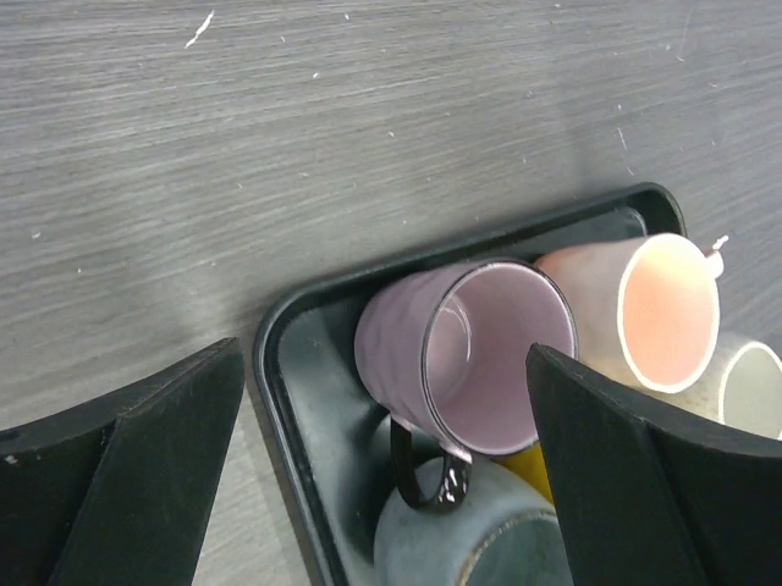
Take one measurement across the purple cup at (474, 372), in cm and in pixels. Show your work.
True size: about 8.8 cm
Edges: (439, 269), (502, 454)
Size in the image = sqrt((502 - 439)^2 + (454 - 269)^2) = 195 px
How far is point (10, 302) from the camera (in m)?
0.204
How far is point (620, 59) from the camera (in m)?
0.378
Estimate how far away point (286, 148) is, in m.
0.258
